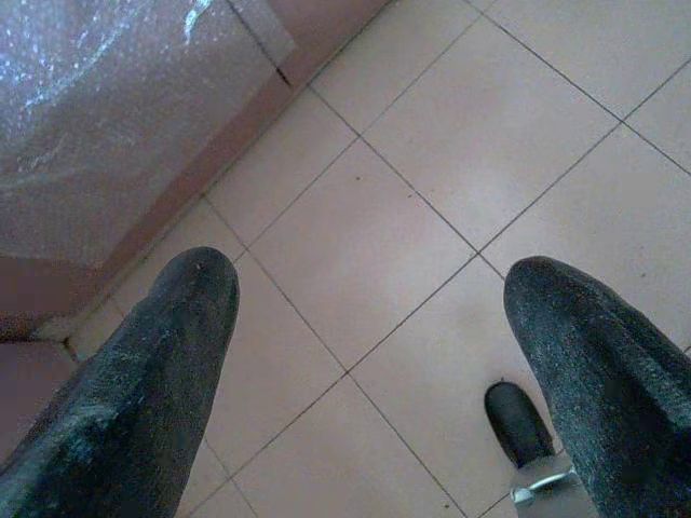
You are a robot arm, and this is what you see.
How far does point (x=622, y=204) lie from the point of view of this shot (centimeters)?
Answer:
65.6
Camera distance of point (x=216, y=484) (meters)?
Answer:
0.806
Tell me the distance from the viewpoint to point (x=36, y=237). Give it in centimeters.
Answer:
62.7
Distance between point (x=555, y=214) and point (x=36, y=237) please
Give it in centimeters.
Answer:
78.9
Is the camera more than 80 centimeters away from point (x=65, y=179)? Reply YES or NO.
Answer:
NO
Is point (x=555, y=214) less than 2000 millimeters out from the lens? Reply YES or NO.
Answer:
YES
